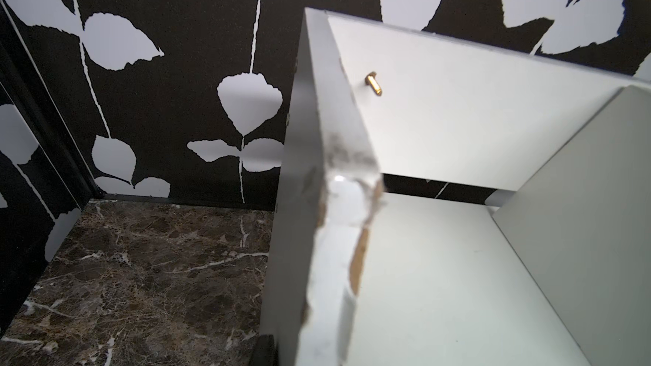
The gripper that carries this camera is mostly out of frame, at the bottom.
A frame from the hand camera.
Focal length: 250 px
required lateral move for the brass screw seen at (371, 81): right
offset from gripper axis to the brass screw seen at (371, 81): right: 0.042m / up: 0.083m
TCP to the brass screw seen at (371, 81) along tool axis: 0.088m
